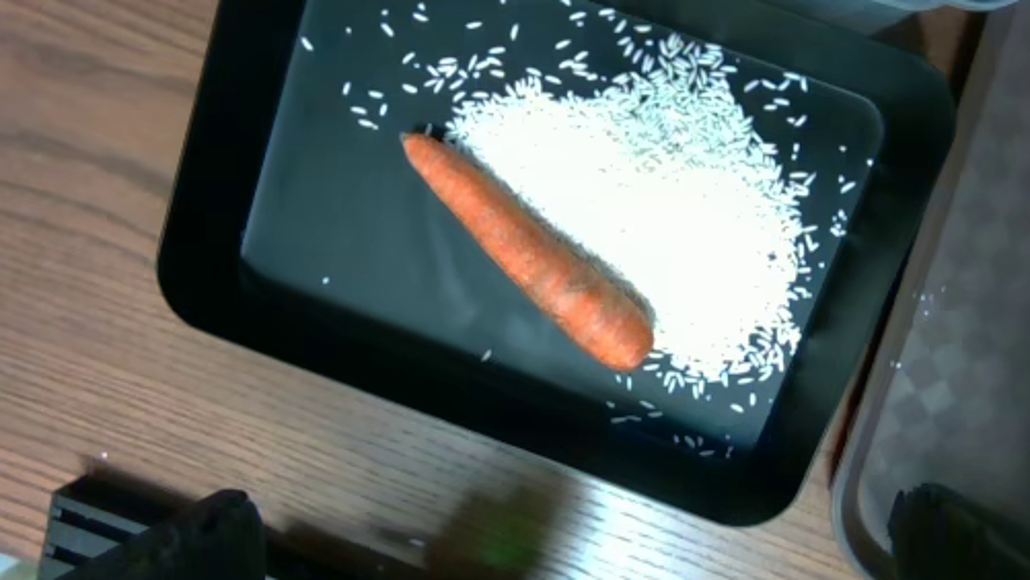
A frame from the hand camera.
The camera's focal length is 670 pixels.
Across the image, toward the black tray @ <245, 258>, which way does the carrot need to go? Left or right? left
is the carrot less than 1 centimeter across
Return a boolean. False
